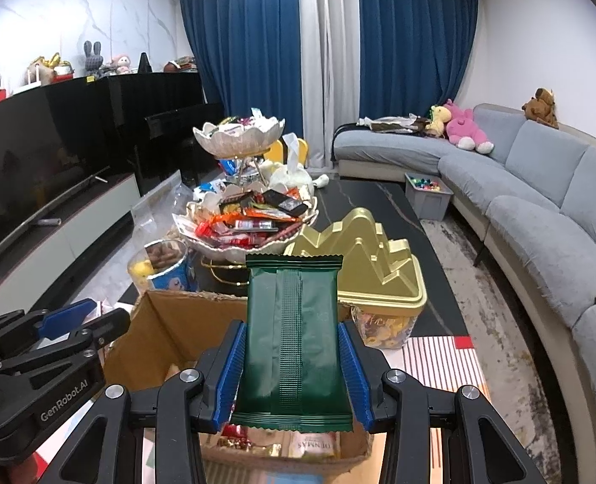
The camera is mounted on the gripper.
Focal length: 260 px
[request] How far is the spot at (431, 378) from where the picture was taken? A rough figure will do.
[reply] 0.3 metres
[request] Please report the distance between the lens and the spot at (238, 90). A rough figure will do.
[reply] 2.2 metres
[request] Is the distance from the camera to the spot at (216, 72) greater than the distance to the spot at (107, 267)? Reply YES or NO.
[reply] YES
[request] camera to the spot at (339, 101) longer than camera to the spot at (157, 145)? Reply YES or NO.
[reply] YES
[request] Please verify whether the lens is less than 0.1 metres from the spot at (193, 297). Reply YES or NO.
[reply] NO
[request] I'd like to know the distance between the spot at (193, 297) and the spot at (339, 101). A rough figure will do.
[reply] 2.5 metres
